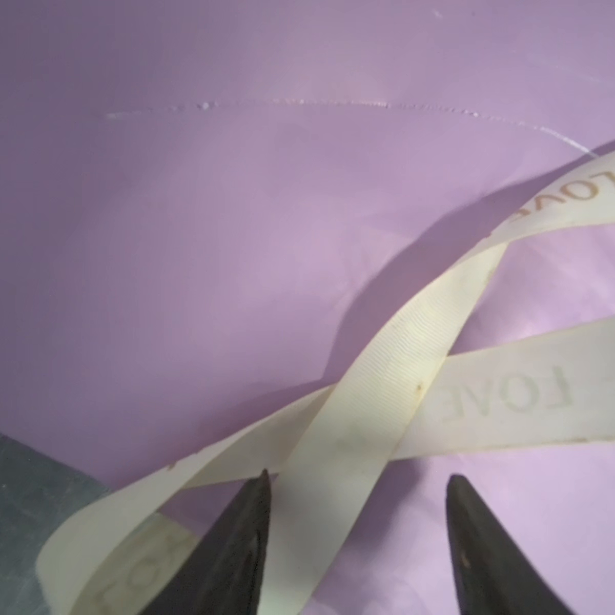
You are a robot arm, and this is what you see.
Own-frame vertical end effector shift toward the wrapping paper at (161,195): up
the wrapping paper at (161,195) lateral offset from the gripper axis (cm): left by 5
axial distance tip to the wrapping paper at (161,195) (cm): 3
